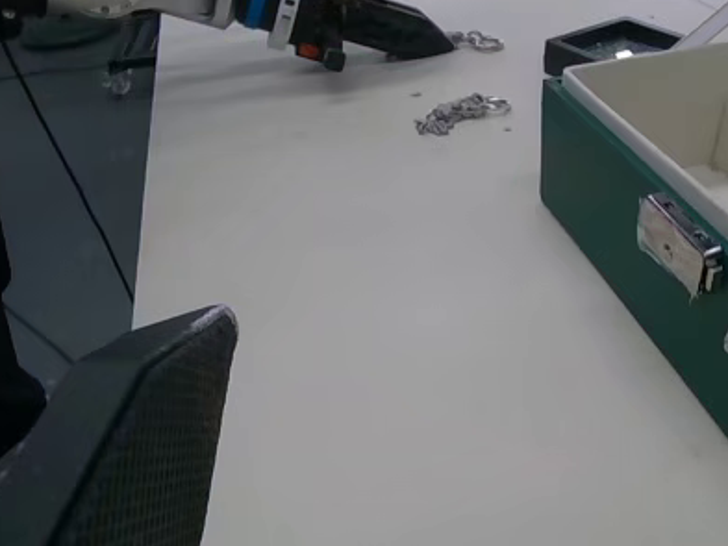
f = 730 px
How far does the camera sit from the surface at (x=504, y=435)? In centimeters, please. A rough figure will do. 21 cm.
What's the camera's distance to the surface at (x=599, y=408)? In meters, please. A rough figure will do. 0.22 m.
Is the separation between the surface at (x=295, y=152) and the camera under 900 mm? Yes.
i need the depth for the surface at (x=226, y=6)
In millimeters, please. 437 mm.
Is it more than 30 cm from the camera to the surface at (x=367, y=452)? No.
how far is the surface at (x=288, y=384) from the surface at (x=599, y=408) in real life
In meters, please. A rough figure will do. 0.10 m.
